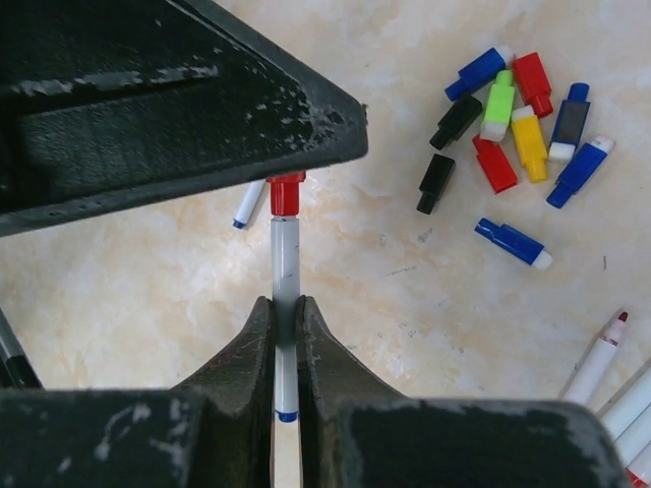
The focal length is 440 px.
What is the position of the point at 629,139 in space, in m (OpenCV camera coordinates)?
(0.155, -0.053, 0.232)

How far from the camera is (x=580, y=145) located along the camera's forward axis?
0.24 m

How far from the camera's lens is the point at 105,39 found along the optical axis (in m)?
0.08

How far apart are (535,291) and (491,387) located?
5.7 centimetres

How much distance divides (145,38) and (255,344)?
2.67 inches

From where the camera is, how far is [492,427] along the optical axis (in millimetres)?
33

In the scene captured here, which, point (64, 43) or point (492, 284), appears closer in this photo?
point (64, 43)

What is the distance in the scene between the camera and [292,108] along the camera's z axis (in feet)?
0.31

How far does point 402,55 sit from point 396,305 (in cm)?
15.7

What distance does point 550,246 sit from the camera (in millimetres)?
240

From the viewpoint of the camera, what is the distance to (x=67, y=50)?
3.21 inches

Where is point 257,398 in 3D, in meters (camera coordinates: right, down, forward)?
(-0.011, 0.024, 0.069)

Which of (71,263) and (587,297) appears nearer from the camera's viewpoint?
(587,297)

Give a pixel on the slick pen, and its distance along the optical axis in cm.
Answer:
[283,255], 13.6 cm

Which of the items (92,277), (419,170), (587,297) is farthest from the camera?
(92,277)

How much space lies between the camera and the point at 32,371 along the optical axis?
0.38 metres

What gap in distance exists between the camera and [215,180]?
0.09 meters

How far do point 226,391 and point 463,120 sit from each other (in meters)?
0.23
